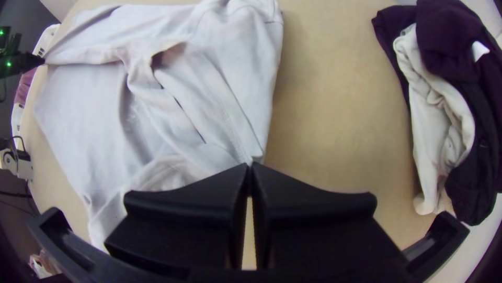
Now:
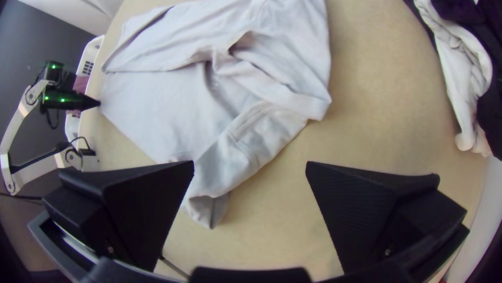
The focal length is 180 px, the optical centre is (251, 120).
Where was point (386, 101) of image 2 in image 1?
[336, 164]
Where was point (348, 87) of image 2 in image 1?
[289, 144]
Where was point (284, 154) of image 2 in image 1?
hidden
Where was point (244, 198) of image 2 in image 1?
hidden
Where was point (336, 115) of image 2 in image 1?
hidden
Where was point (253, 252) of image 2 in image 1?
out of view
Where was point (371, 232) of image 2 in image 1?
on the gripper
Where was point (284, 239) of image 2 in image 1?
out of view
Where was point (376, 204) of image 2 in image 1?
on the gripper
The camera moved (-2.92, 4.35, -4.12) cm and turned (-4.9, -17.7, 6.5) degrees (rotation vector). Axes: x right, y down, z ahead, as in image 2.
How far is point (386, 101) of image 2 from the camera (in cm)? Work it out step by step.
Same point in image 1: (336, 164)
Lens distortion: too large to triangulate
Depth by eye ≈ 17.7 cm
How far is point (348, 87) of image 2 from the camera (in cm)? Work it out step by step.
Same point in image 1: (289, 144)
Lens distortion: too large to triangulate
Depth by eye ≈ 19.7 cm
